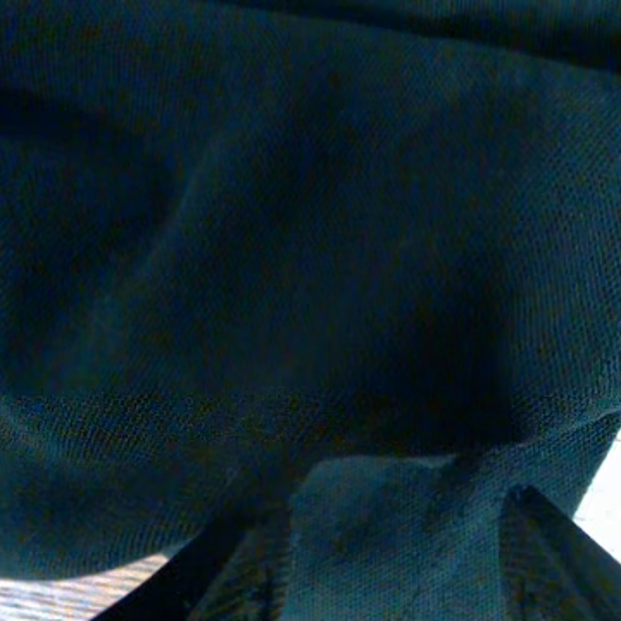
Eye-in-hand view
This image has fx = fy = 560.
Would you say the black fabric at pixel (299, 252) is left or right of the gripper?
left
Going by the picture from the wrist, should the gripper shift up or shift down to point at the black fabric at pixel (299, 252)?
up
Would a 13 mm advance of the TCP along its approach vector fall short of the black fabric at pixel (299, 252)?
yes
